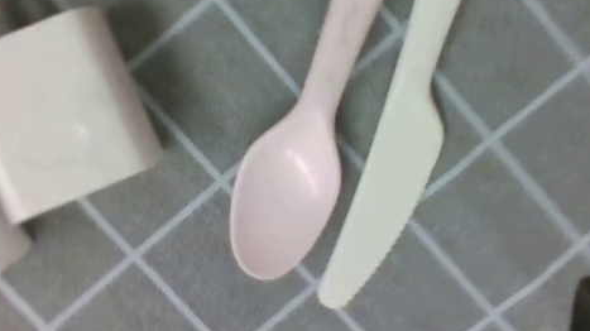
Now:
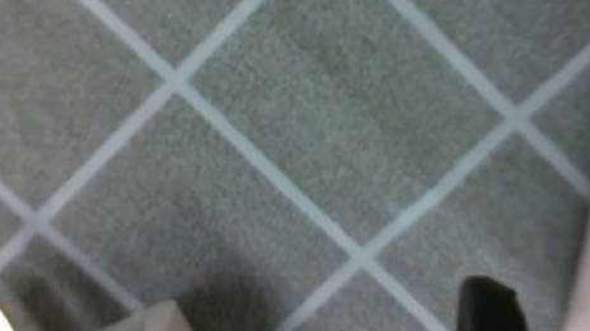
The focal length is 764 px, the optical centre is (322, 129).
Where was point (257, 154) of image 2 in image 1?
out of view
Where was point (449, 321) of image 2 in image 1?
[263, 39]
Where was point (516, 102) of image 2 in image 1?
out of view
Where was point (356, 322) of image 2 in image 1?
[209, 36]
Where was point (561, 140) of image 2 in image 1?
out of view
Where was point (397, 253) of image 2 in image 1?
out of view
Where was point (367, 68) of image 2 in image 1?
out of view
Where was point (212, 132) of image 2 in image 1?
out of view
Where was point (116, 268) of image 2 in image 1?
out of view
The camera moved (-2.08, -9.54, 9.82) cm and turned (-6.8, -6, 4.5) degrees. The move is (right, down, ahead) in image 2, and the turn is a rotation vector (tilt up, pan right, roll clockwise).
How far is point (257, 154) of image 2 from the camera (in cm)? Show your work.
Same point in image 1: out of view, so can't triangulate
Depth ≈ 14.2 cm
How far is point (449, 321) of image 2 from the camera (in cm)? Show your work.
Same point in image 1: (263, 39)
Lens distortion: small
Corrected for the turn = (263, 39) rotated by (6.8, 6, -4.5) degrees = (332, -52)
Parallax in y = -52 - 321 = -373 px
Pixels from centre = -52 - 129 = -181 px
Depth = (focal length · move down - pixels from centre · move ahead) / parallax = (764 · (-9.54) - (-181) · 9.82) / (-373) = (-7288.56 - (-1777.42)) / (-373) = -5511.14 / (-373) = 14.8 cm
